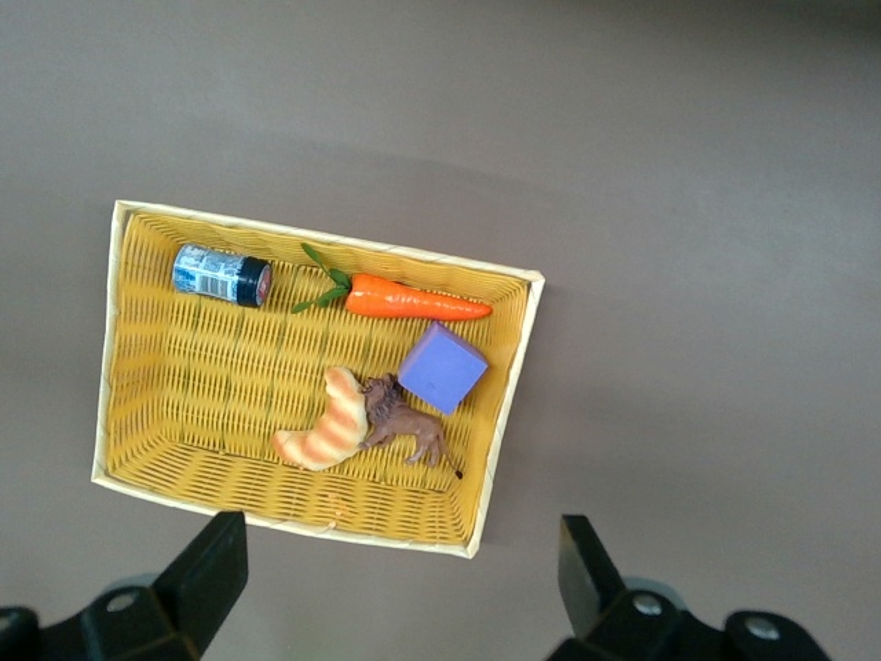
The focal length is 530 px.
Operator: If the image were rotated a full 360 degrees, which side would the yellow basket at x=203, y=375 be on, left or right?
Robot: Left
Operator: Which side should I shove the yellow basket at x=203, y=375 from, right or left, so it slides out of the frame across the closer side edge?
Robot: Right
